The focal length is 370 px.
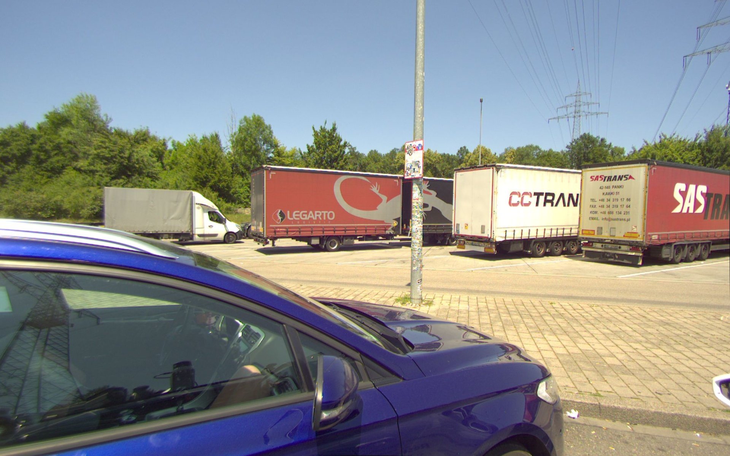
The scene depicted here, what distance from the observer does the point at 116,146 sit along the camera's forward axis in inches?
1401

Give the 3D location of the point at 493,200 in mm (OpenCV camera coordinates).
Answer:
(5332, -1226, 15903)

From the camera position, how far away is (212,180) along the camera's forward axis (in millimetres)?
36600

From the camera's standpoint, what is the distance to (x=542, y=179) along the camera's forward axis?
17.4 meters

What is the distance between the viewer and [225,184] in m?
37.9

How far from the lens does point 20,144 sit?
37.7 m

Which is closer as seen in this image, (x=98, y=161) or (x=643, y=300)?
(x=643, y=300)

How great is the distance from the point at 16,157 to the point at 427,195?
138 ft

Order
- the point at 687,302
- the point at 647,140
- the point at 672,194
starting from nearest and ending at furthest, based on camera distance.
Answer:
1. the point at 687,302
2. the point at 672,194
3. the point at 647,140

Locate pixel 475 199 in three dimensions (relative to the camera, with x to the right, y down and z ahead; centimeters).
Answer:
(477, -133, 1660)

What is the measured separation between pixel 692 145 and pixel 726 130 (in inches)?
134

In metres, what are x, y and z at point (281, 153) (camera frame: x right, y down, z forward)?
(-10.14, -8.72, 44.06)

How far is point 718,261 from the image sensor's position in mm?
15586

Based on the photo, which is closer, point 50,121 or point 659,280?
point 659,280

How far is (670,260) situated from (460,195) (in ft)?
29.8

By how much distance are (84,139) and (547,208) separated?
159ft

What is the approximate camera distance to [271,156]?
42063mm

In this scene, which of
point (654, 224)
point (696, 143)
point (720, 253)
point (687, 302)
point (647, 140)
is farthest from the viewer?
point (647, 140)

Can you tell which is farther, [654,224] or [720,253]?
[720,253]

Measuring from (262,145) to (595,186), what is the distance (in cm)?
3386

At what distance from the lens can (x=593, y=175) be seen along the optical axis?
1579 cm

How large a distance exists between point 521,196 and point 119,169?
3744 cm

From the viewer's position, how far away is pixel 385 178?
67.6ft
